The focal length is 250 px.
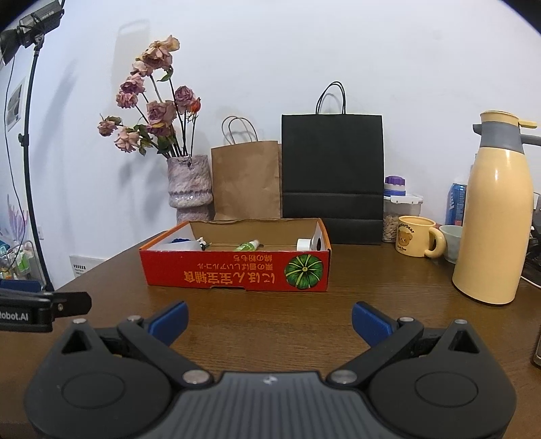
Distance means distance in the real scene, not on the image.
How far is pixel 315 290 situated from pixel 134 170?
0.81 metres

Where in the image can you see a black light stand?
[26, 142]

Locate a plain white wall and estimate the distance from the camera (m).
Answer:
(270, 50), 0.602 m

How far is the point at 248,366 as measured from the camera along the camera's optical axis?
247 millimetres

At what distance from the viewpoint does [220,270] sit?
401 millimetres

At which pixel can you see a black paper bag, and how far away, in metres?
(333,176), 0.586 metres

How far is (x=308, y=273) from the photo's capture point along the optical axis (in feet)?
1.27

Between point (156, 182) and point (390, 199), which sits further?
point (156, 182)

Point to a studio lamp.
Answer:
(30, 24)

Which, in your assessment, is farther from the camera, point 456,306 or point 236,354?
point 456,306

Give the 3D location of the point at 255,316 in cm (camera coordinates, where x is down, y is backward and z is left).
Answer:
(10.2, -34.1, 2.2)

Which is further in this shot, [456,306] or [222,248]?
[222,248]

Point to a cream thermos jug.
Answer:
[495,216]

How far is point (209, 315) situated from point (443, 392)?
33.4cm

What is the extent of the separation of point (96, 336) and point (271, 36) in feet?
2.80

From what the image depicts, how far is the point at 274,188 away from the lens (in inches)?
26.61

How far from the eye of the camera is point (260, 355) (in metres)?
0.26

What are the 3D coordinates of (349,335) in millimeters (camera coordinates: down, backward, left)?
(114, -289, -97)

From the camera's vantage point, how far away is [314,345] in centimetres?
27.5

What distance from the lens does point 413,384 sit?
48mm

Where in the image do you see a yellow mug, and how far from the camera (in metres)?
(417,236), 0.499 metres

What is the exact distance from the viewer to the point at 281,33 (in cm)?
57.4
